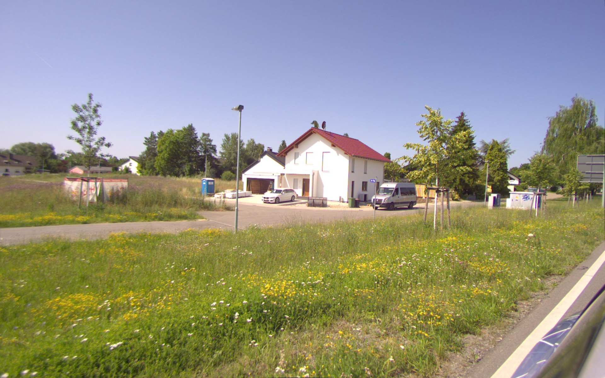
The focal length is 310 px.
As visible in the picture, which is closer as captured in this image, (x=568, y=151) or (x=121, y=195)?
(x=121, y=195)

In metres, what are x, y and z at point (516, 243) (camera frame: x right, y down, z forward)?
(5.16, 1.32, 7.40)

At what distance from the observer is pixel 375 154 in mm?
40082

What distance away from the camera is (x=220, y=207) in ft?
76.7

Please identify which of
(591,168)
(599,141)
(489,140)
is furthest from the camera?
(489,140)

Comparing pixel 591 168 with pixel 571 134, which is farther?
pixel 571 134

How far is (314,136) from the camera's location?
121 feet

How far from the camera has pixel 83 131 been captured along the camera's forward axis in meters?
15.5

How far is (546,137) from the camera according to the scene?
54.4 meters

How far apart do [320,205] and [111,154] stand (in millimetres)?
18725

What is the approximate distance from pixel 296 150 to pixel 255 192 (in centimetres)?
860

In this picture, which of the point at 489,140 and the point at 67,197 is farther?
the point at 489,140

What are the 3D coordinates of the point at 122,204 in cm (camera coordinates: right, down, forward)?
(-1055, 111, 1877)

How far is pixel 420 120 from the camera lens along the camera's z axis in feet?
36.0

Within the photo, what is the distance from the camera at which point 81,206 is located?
15.0 meters

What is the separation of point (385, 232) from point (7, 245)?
33.5 ft

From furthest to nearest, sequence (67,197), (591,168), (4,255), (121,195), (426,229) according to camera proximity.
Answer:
(591,168) > (121,195) > (67,197) > (426,229) > (4,255)

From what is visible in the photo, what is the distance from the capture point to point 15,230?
11.1m

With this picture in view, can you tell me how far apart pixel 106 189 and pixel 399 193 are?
936 inches

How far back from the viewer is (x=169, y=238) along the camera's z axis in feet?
33.8

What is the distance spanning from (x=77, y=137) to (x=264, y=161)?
59.7 meters

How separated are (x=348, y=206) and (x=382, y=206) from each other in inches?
132

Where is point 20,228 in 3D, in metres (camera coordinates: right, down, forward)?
(-10.44, 1.55, 11.76)
